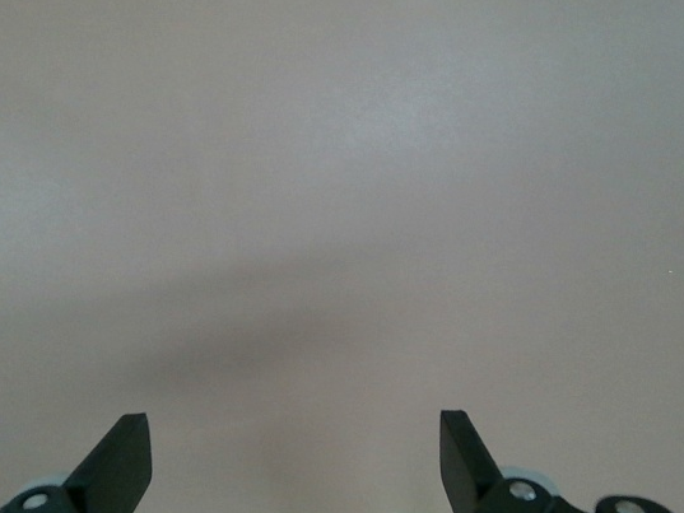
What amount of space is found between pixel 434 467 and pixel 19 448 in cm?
58.9

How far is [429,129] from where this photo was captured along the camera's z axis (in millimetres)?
623

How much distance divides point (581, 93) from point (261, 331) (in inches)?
20.10

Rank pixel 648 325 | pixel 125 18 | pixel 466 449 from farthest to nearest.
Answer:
1. pixel 648 325
2. pixel 125 18
3. pixel 466 449

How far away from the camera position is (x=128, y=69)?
1.991 ft

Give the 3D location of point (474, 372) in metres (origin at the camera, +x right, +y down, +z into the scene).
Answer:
(0.178, 0.156, 0.674)

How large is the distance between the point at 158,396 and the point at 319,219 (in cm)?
33.2

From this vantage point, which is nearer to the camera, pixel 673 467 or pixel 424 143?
pixel 424 143

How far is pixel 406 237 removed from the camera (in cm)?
64.9

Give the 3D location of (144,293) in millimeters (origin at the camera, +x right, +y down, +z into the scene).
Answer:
(-267, 50, 658)

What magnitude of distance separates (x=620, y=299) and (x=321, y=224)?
15.95 inches

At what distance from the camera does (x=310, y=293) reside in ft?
2.16

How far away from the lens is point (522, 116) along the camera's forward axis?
617 millimetres

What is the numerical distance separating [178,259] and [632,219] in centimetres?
59.2

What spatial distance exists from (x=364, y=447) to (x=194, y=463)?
241 millimetres

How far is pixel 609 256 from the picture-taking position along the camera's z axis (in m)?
0.65

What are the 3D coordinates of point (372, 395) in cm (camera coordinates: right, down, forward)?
(4.1, 19.0, 68.2)

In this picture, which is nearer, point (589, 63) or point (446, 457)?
point (446, 457)

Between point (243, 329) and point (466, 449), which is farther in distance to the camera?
point (243, 329)

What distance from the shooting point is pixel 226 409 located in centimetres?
68.5

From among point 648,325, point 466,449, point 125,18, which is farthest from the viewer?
point 648,325

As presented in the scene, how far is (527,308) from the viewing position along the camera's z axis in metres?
0.66

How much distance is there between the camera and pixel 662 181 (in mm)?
629
